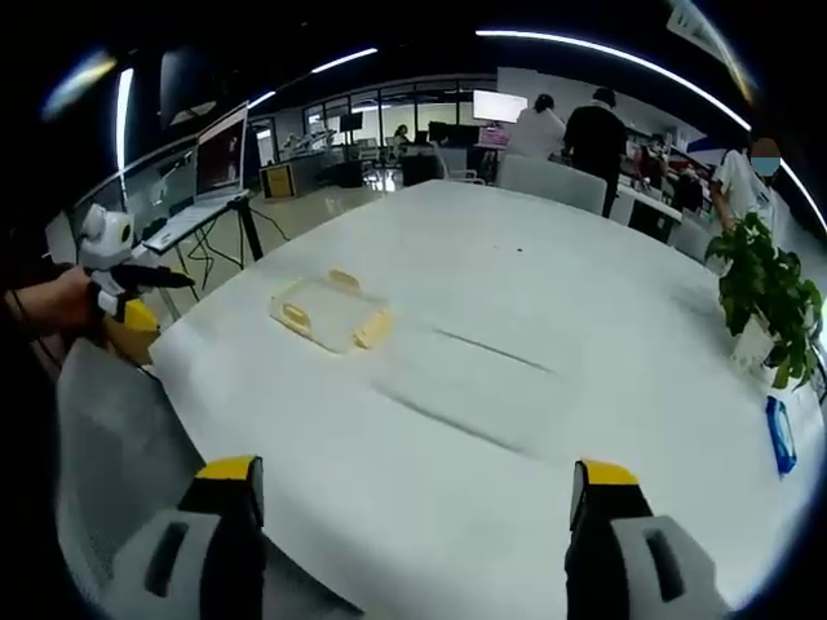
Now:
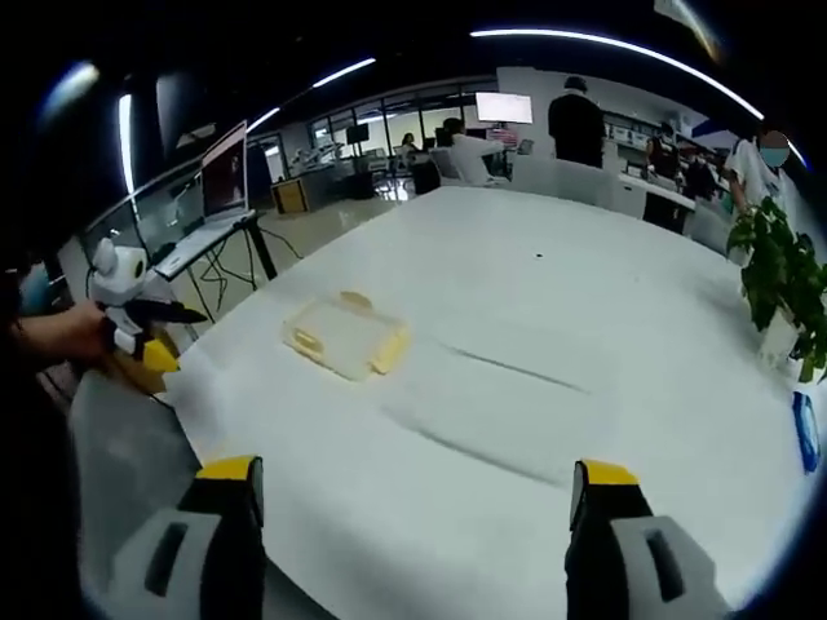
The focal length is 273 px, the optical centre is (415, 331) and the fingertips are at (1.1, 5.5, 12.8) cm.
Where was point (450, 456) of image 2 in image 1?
[429, 425]
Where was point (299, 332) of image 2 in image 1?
[288, 306]
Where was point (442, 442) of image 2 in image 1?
[422, 412]
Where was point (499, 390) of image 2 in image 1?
[477, 368]
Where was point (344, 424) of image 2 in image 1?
[328, 393]
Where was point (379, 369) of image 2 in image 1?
[363, 343]
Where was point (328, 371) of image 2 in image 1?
[314, 344]
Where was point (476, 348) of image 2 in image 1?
[457, 329]
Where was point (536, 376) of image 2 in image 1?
[513, 358]
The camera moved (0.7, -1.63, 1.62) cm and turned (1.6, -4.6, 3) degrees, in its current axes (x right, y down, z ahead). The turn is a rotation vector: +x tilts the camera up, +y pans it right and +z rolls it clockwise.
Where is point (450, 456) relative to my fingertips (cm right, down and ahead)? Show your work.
Same point in image 1: (429, 425)
Lens distortion: too large to triangulate
Depth by eye ≈ 21.7 cm
Right of the camera ≈ 3.0 cm
Down from the camera ≈ 10.8 cm
From the fingertips = (right, down, depth) - fingertips = (3.0, 10.8, 21.7) - (1.1, 5.5, 12.8) = (1.9, 5.3, 8.9) cm
Would the fingertips close on that exact spot? no
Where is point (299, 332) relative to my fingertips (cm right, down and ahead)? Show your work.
Same point in image 1: (288, 306)
Lens distortion: too large to triangulate
Depth by eye ≈ 32.6 cm
Right of the camera ≈ -14.8 cm
Down from the camera ≈ 0.1 cm
From the fingertips = (right, down, depth) - fingertips = (-14.8, 0.1, 32.6) - (1.1, 5.5, 12.8) = (-15.9, -5.4, 19.8) cm
Would the fingertips close on that exact spot? no
